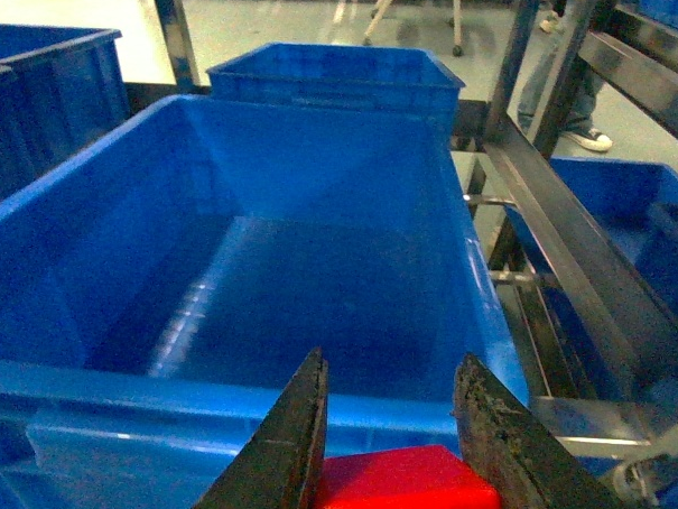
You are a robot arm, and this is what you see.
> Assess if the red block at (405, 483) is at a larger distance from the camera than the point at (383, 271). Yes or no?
no
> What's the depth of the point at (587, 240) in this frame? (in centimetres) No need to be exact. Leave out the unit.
57
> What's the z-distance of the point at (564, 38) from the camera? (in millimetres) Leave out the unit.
796
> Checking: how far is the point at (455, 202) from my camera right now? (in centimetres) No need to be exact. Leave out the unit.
36
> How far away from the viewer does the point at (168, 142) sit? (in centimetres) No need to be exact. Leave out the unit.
53
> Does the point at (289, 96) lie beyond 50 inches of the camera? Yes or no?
no
